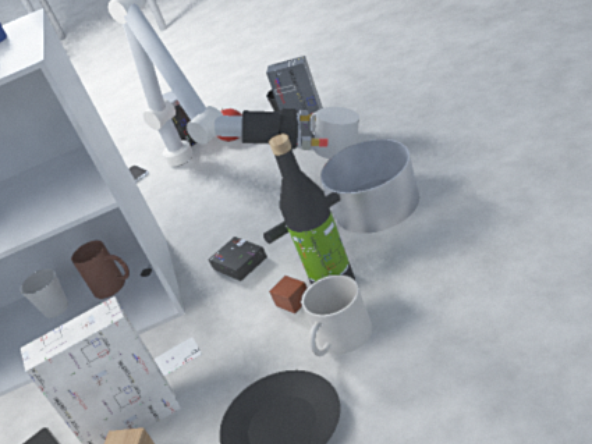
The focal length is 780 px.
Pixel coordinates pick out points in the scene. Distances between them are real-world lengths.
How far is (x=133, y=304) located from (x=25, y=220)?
10.63 inches

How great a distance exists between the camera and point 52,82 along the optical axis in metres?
1.141

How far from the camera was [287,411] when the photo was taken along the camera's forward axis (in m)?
1.146

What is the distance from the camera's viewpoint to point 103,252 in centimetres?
148.5

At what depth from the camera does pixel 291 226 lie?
124.1 centimetres

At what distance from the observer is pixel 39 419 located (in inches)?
51.61

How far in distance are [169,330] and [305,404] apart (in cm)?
35.4

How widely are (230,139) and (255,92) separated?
25.6 centimetres

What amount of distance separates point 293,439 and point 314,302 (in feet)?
0.760

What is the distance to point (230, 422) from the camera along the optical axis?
115.0 centimetres

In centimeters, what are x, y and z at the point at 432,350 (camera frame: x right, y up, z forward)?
(20.4, -19.1, 115.8)

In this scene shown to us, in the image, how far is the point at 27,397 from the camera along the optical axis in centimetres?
136.9

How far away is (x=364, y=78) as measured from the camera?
1.931 metres

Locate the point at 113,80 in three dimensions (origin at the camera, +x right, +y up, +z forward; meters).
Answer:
(-0.584, 0.454, 2.487)

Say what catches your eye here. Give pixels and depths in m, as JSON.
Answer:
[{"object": "box", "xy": [99, 376], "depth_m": 1.135}, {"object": "block", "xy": [289, 294], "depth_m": 1.304}, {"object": "mug", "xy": [335, 130], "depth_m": 1.492}]
